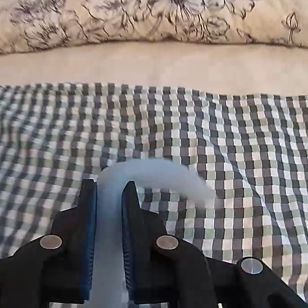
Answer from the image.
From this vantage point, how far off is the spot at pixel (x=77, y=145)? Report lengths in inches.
12.4 inches

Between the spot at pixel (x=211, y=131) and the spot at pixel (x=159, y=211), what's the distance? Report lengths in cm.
11.1 centimeters

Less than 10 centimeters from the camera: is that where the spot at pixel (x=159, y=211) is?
no

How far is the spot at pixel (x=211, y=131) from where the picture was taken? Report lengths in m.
0.315 meters

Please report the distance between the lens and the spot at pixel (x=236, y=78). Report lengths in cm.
37.6 centimeters

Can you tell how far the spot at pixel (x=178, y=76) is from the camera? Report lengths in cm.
38.3 centimeters

